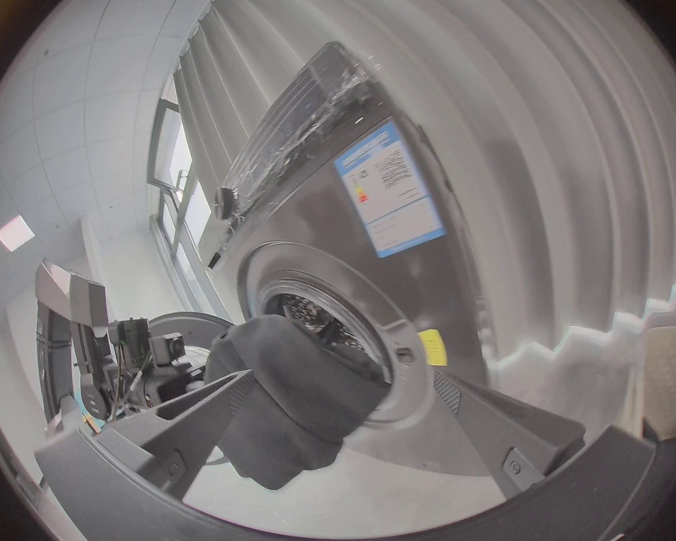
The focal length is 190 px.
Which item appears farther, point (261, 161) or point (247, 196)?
point (247, 196)

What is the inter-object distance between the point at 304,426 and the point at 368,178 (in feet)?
0.693

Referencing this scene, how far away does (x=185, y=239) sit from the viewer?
2.298 metres

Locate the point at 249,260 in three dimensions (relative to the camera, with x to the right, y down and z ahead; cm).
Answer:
(-17.0, -1.9, 35.3)

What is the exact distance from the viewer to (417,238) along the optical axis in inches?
6.53

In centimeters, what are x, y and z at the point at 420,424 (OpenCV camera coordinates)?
(14.3, 26.9, 26.4)

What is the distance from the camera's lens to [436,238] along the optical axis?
0.514ft

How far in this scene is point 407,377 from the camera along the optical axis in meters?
0.246

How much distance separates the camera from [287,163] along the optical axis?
0.668 feet

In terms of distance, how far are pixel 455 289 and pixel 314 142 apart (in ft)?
0.658

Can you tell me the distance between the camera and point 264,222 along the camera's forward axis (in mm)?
272

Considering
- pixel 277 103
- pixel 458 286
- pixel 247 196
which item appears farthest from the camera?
pixel 247 196

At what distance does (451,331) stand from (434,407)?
6.14 inches

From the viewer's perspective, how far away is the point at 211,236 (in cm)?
39.3

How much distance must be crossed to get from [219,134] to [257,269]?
1056 mm

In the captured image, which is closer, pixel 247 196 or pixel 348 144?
pixel 348 144

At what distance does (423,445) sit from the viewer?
0.286 metres

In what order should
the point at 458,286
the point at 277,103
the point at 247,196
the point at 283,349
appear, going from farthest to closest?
1. the point at 247,196
2. the point at 277,103
3. the point at 458,286
4. the point at 283,349

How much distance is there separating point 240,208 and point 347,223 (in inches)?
7.51

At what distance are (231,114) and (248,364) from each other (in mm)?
1199

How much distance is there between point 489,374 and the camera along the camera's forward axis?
6.82 inches

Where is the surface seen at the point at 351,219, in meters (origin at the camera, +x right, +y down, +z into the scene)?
(0.014, -0.053, 0.196)
